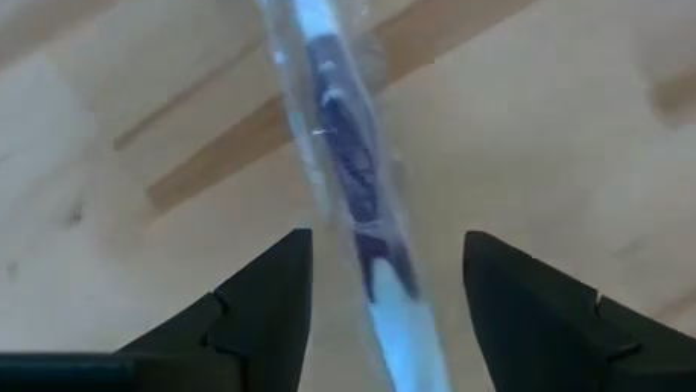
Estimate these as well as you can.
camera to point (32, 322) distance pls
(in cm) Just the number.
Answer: 11.0
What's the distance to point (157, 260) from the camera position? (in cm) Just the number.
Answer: 10.9
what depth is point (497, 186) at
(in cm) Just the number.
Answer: 11.1
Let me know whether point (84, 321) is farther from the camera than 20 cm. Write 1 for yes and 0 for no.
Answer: 0
